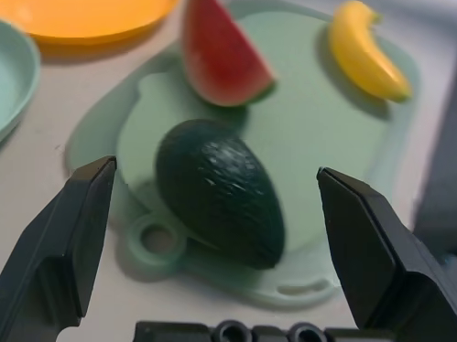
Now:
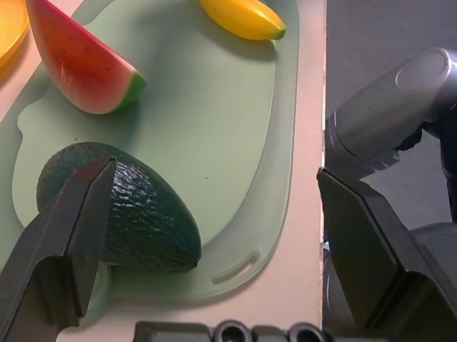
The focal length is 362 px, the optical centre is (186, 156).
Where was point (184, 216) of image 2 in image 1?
[283, 219]
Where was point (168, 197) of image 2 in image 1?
[276, 197]
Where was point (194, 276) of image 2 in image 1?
[264, 277]
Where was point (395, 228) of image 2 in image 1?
on the gripper
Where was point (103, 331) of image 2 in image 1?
[165, 291]
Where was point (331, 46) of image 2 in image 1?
hidden
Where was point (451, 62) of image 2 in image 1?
out of view
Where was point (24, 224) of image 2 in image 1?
[120, 172]
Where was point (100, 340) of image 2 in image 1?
[160, 298]
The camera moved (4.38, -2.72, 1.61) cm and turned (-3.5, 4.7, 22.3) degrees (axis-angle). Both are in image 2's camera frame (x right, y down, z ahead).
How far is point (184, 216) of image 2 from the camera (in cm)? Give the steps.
In image 1: (283, 219)
Lens distortion: small
Corrected for the turn = (283, 219) rotated by (3.5, -4.7, -22.3) degrees = (264, 161)
Disparity in x = 264 - 184 = 80 px
Pixels from centre = 264 - 186 = 78 px
Depth = (focal length * move right - pixels from centre * move ahead) / disparity = (362 * 4.38 - 78 * 1.61) / 80 = (1585.56 - 125.58) / 80 = 1459.98 / 80 = 18.2 cm
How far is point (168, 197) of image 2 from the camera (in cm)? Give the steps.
In image 1: (276, 197)
Lens distortion: small
Corrected for the turn = (276, 197) rotated by (3.5, -4.7, -22.3) degrees = (250, 144)
Disparity in x = 250 - 168 = 82 px
Pixels from centre = 250 - 186 = 64 px
Depth = (focal length * move right - pixels from centre * move ahead) / disparity = (362 * 4.38 - 64 * 1.61) / 82 = (1585.56 - 103.04) / 82 = 1482.52 / 82 = 18.1 cm
